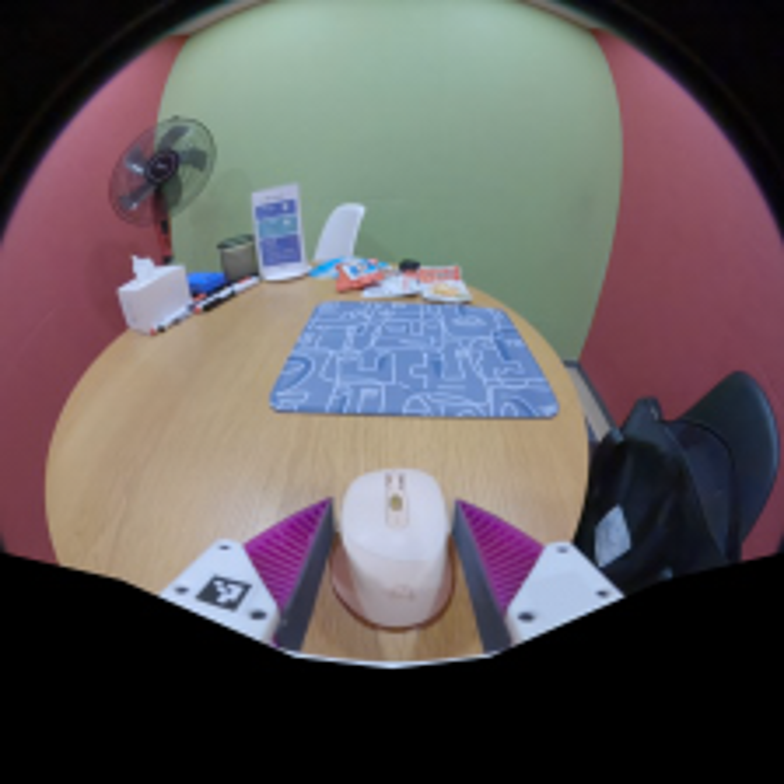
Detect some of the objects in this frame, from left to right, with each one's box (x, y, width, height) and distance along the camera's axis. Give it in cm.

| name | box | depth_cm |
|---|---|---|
| white tissue box | [119, 266, 73, 70] | 41.1 |
| acrylic sign stand | [252, 182, 60, 98] | 49.3 |
| blue mouse pad | [270, 301, 290, 119] | 35.0 |
| white chair | [315, 203, 49, 59] | 96.6 |
| orange snack packet | [336, 259, 52, 35] | 52.2 |

